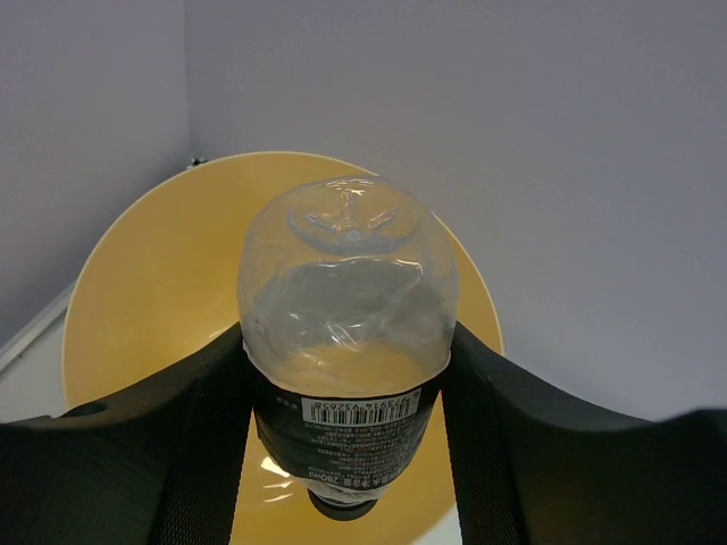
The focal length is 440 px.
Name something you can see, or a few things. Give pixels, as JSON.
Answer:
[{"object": "clear black-label bottle", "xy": [347, 329]}]

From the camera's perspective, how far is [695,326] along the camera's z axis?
0.404m

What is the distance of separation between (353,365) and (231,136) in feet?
1.585

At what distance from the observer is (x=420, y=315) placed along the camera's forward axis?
0.121 meters

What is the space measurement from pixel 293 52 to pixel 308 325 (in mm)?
363

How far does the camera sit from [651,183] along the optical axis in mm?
331

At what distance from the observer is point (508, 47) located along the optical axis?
0.311m

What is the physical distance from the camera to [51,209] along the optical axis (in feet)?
1.325

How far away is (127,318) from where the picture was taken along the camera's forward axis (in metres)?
0.245

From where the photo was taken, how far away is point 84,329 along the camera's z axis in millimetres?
213

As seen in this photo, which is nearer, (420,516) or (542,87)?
(420,516)

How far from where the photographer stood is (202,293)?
1.011 feet

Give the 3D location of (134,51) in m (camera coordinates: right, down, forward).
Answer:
(-0.213, -0.202, 0.394)

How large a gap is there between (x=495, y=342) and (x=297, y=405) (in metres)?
0.185

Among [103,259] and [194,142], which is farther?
[194,142]

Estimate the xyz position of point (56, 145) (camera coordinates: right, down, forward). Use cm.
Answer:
(-26.7, -11.0, 37.1)

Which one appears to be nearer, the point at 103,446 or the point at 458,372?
the point at 103,446

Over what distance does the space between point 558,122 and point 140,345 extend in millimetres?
326
